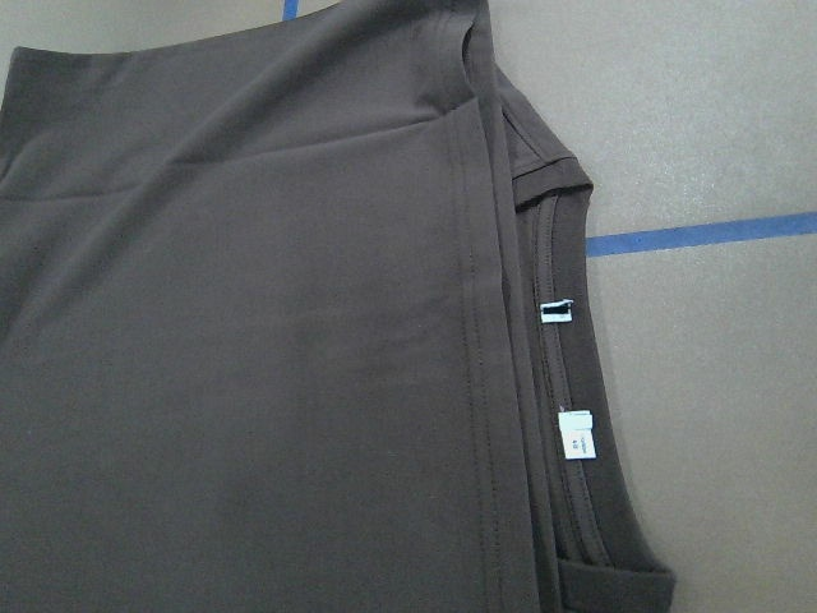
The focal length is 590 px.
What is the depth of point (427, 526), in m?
0.24
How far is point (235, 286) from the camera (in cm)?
31.5
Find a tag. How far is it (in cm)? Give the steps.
Position in the image: (575, 422)
Edges: (574, 412), (579, 459)
Size in pixels = √((579 − 574)² + (459 − 412)²) = 47 px
True size ≈ 1.9 cm
Distance = focal length × true size / size in pixels = 590 × 1.9 / 47 = 23.9 cm
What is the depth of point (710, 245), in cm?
26.1
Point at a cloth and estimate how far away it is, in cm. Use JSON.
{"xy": [287, 236], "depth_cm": 31.9}
